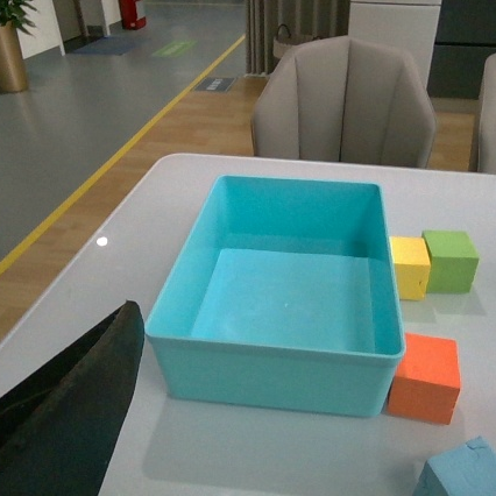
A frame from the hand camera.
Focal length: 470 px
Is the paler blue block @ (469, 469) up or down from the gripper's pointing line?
down
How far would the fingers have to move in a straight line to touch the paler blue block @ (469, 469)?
340mm
